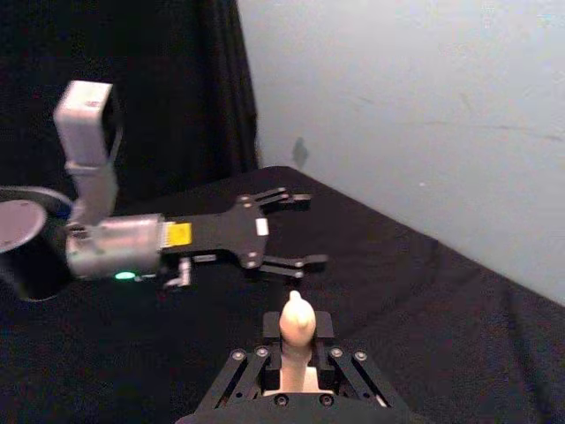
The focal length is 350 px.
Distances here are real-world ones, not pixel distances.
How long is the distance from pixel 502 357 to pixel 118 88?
84.3 centimetres

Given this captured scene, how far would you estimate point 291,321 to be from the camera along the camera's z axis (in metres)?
0.143

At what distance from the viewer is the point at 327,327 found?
146 mm

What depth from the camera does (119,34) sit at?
0.745m

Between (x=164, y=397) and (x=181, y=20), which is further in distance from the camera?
(x=181, y=20)

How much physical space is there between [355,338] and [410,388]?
7.1 cm

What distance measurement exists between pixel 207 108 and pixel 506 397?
82.8cm

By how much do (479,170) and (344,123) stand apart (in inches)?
10.12

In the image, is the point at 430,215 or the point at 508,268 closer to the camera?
the point at 508,268

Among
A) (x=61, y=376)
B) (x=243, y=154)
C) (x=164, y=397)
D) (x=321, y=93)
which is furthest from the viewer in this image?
(x=243, y=154)

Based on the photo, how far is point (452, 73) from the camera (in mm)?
411

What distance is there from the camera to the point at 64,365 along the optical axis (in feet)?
1.183

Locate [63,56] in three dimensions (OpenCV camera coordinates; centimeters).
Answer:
(-44.9, -32.1, 71.1)

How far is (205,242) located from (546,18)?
0.373 metres

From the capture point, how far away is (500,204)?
0.409 metres

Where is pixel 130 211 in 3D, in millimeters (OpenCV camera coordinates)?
(-310, -2, 715)

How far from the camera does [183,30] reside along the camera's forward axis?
0.802m

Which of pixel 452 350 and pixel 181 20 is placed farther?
pixel 181 20

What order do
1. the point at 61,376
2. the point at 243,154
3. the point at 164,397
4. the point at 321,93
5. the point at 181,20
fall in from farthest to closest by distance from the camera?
the point at 243,154 > the point at 181,20 > the point at 321,93 > the point at 61,376 > the point at 164,397

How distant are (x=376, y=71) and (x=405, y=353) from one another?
38.9cm

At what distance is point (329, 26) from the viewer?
56.7 cm

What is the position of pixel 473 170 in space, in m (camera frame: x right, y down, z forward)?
(0.239, -0.051, 0.427)

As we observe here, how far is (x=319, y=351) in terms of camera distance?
13.8cm
